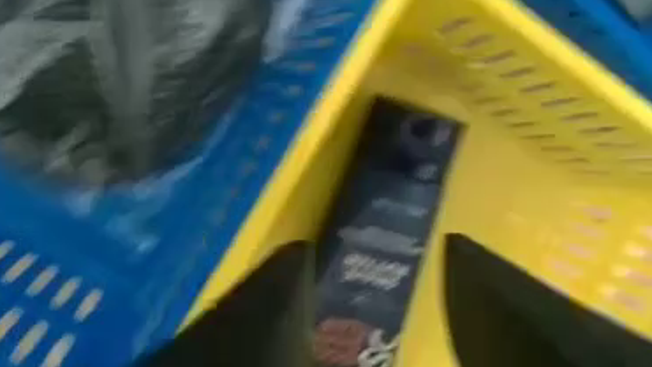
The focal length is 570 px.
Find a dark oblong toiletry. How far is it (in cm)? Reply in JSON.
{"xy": [379, 251], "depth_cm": 16.5}
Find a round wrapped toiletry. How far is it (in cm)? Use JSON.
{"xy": [104, 16], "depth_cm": 16.3}
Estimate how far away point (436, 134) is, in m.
0.165
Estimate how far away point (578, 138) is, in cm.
16.6
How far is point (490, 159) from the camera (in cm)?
19.0
